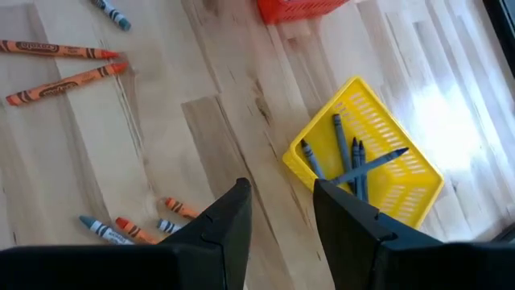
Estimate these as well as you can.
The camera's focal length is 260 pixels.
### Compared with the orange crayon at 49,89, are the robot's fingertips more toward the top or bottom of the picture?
bottom

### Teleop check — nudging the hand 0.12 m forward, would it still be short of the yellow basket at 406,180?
yes

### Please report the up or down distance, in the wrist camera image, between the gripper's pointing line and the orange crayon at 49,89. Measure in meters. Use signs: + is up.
+0.024

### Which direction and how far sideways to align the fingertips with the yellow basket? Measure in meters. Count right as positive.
+0.157

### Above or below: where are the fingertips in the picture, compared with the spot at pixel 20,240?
above

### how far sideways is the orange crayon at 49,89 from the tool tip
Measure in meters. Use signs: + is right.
-0.189

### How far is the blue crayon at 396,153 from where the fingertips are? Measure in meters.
0.211

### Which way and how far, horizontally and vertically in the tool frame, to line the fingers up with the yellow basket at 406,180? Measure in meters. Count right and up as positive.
[+0.157, -0.089]

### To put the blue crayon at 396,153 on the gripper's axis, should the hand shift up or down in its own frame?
down

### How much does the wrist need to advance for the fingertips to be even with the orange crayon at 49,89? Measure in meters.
0.122

